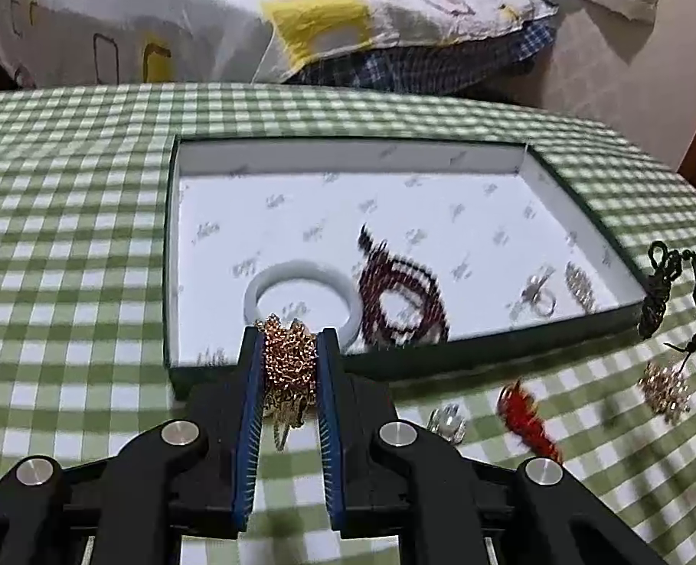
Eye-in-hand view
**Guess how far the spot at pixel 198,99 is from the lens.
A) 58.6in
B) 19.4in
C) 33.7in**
B

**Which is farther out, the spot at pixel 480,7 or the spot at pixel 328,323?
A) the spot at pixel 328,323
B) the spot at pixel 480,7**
B

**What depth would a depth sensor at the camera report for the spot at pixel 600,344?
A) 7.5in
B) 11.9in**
B

